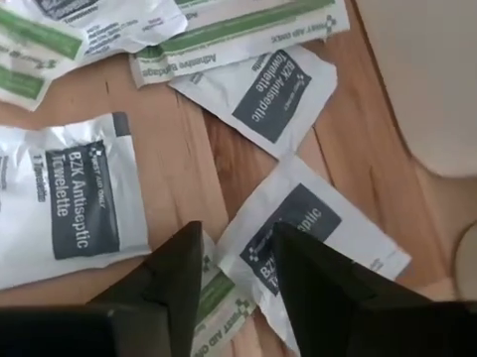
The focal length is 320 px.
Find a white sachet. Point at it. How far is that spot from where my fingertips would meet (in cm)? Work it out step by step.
Where the fingertips would meet: pixel (241, 232), depth ≈ 10.9 cm
White sachet: pixel (47, 214), depth ≈ 9.5 cm
Forward = object depth − fingertip depth = 9.5 − 10.9 = -1.4 cm
Right of the fingertips ≈ -5.9 cm
Down from the fingertips ≈ -0.8 cm
Distance = √(forward² + right² + down²) = √((-1.4)² + (-5.9)² + (-0.8)²) = 6.1 cm
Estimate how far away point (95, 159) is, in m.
0.10
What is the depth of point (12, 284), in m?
0.09
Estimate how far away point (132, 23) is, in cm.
11.2
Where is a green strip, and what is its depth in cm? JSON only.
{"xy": [20, 83], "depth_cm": 9.6}
